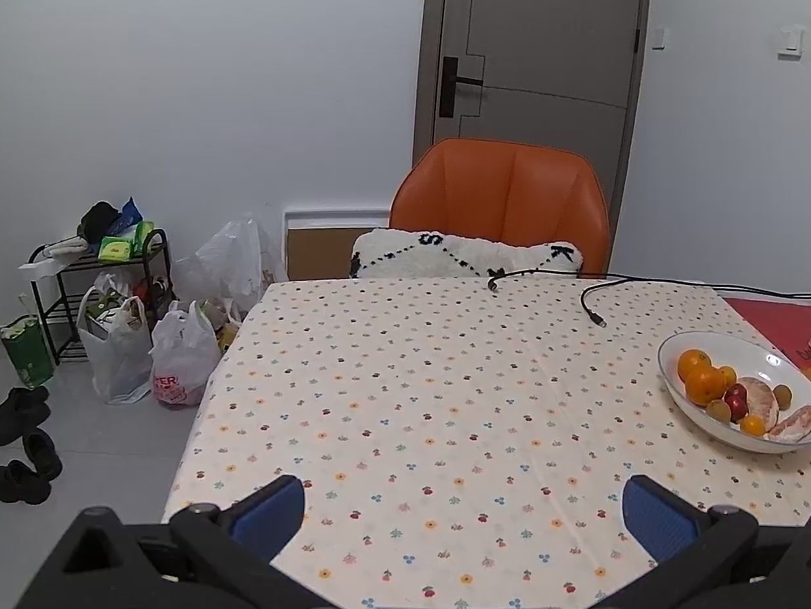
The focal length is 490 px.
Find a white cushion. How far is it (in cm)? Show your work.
Pixel: (464, 254)
Edges: (351, 253), (581, 253)
Size in the image = 581 − 351 = 230 px
Real size ≈ 48.2 cm
Depth = focal length × real size / size in the image = 490 × 48.2 / 230 = 102.7 cm
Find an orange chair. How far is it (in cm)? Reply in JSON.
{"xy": [501, 203], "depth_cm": 106.5}
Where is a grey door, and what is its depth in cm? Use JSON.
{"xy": [536, 40], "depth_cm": 152.9}
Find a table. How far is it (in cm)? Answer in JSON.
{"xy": [444, 399], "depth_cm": 44.9}
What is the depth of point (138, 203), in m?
1.547
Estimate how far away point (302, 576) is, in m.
0.273
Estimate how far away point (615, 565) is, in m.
0.300
